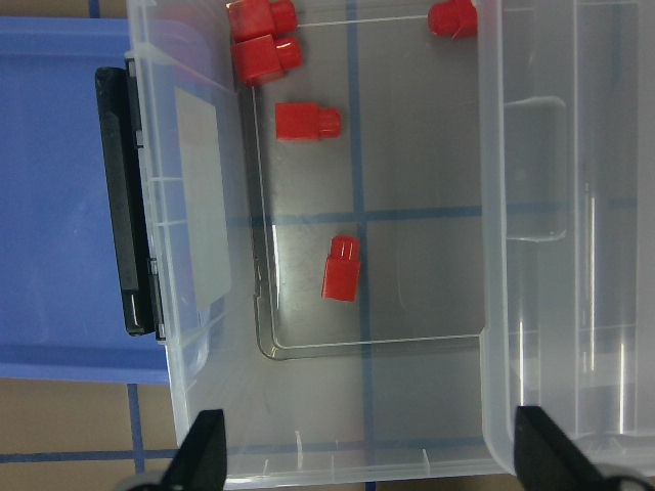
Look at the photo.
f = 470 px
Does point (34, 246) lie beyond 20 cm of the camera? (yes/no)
Yes.
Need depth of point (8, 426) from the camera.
Somewhere near 48.9 cm.
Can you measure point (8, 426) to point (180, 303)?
Roughly 33.6 cm.
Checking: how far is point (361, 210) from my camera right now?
Roughly 45.8 cm from the viewpoint.
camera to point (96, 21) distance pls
It's about 42.6 cm away.
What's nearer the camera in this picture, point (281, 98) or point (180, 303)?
Looks like point (180, 303).
